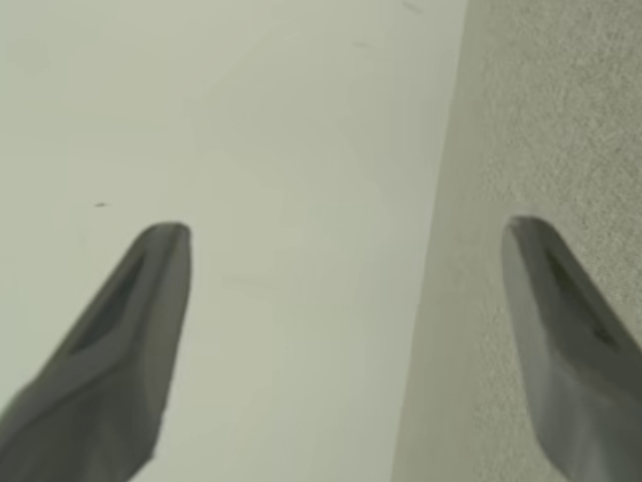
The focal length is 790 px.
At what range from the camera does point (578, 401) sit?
81mm

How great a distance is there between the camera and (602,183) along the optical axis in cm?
24.2

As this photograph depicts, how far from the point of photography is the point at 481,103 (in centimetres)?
37.8

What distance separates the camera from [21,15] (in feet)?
2.01

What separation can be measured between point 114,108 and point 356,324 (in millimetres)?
316

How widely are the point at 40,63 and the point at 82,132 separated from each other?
0.07 metres

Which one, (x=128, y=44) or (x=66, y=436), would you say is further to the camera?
(x=128, y=44)

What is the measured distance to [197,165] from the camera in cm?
69.0

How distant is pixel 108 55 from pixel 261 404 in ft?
1.35

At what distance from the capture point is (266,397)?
2.806ft

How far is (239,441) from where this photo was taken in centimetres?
89.3

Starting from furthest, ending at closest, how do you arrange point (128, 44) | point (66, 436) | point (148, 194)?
point (148, 194), point (128, 44), point (66, 436)

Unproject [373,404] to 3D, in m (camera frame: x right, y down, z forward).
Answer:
(0.061, 0.179, 0.865)

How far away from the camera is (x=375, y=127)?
26.46 inches

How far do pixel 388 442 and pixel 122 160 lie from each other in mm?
445

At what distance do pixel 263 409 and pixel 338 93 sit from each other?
381 mm

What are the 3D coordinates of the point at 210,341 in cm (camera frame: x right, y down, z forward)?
(-10.9, 10.1, 80.6)

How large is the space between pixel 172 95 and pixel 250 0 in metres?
0.10

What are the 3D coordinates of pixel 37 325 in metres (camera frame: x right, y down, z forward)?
(-0.276, 0.082, 0.792)

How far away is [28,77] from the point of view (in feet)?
2.11

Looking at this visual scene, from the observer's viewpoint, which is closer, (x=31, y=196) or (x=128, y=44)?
(x=128, y=44)

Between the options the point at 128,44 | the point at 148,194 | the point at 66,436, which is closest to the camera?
the point at 66,436
